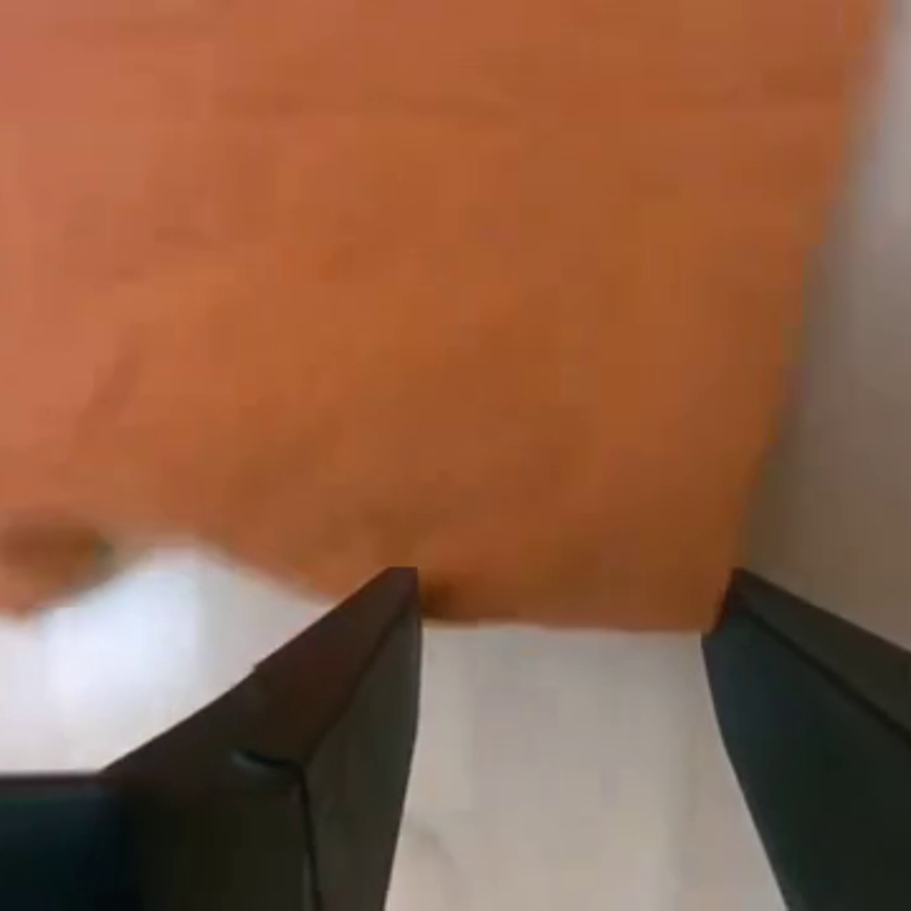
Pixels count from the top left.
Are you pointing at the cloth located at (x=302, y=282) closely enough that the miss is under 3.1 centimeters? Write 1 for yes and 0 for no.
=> 0
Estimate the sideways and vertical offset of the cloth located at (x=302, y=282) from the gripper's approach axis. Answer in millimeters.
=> 40 left / 36 up
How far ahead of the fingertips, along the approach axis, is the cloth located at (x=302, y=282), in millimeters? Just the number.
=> 37
